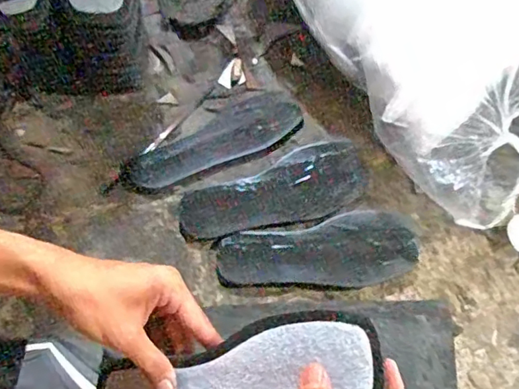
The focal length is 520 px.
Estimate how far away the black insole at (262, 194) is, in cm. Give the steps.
Opposite edges: (182, 234), (363, 162)
Physical span ≈ 23.1 cm
Span in the image = √((363 - 182)² + (234 - 162)²) = 195 px
Distance from the camera = focal length × physical span / span in the image = 520 × 23.1 / 195 = 61.6 cm
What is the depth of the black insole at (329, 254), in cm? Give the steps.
Opposite edges: (218, 275), (417, 237)
Physical span ≈ 23.5 cm
Span in the image = √((417 - 218)² + (275 - 237)²) = 203 px
Distance from the camera = focal length × physical span / span in the image = 520 × 23.5 / 203 = 60.2 cm
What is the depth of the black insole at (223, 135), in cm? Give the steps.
Opposite edges: (136, 191), (293, 100)
Physical span ≈ 22.9 cm
Span in the image = √((293 - 136)² + (191 - 100)²) = 181 px
Distance from the camera = focal length × physical span / span in the image = 520 × 22.9 / 181 = 65.8 cm
